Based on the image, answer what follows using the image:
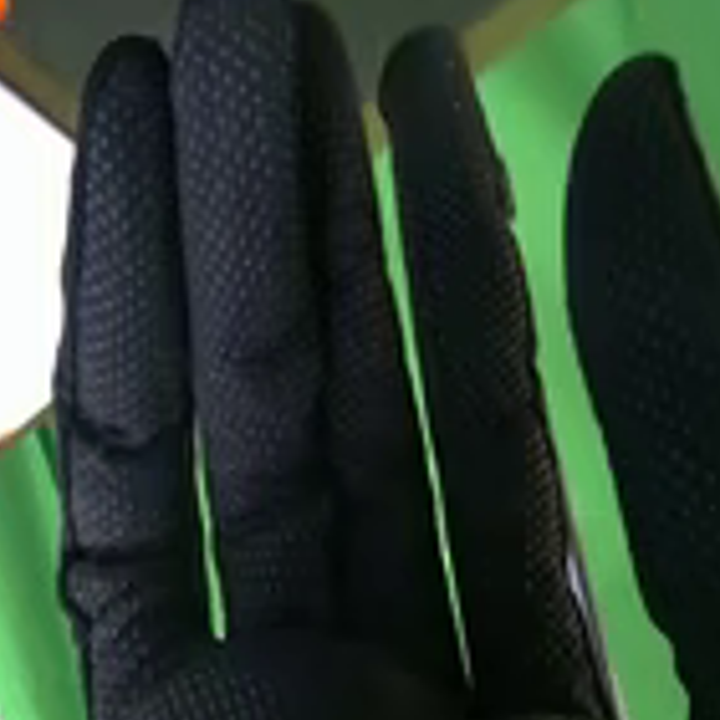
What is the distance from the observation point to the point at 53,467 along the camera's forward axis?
51.78 inches

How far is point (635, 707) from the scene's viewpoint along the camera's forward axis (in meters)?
1.320

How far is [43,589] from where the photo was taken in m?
1.302

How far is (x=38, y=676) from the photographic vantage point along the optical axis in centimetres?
130.1

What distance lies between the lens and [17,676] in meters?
1.296

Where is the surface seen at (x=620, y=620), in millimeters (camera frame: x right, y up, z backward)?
(599, -337, -1319)

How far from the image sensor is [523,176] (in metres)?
1.266

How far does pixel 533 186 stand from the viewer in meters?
1.271

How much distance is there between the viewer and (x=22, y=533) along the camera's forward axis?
1.295 meters

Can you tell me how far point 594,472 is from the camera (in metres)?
1.312
